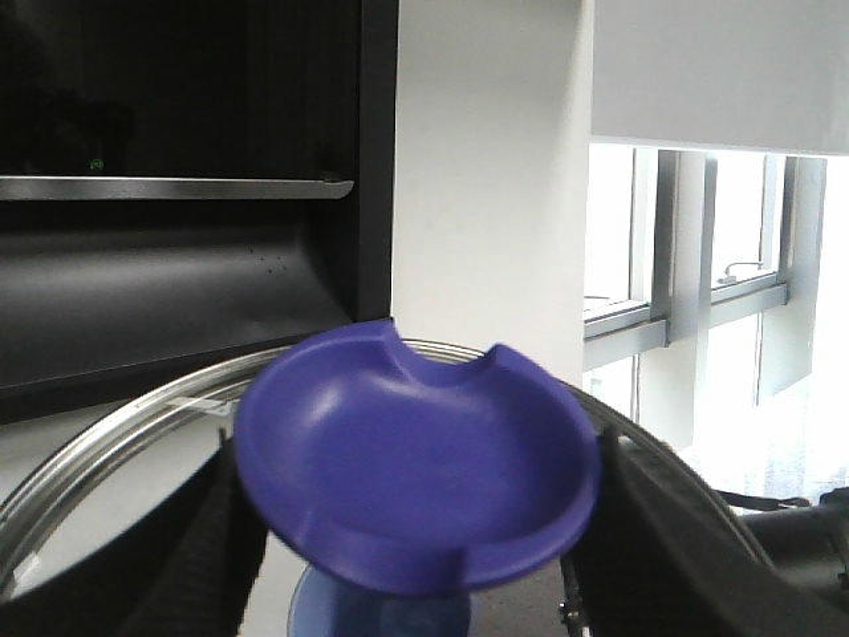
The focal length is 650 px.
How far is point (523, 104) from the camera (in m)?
0.695
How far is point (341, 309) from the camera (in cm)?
49.5
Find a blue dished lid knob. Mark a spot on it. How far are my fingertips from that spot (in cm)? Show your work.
Where the fingertips would meet: at (422, 478), depth ≈ 11.6 cm
Blue dished lid knob: at (414, 474), depth ≈ 11.0 cm
Forward = object depth - fingertip depth = 11.0 - 11.6 = -0.6 cm
Right of the fingertips ≈ -0.1 cm
Down from the fingertips ≈ -0.2 cm
Distance = √(forward² + right² + down²) = √((-0.6)² + (-0.1)² + (-0.2)²) = 0.6 cm
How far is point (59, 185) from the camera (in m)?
0.339
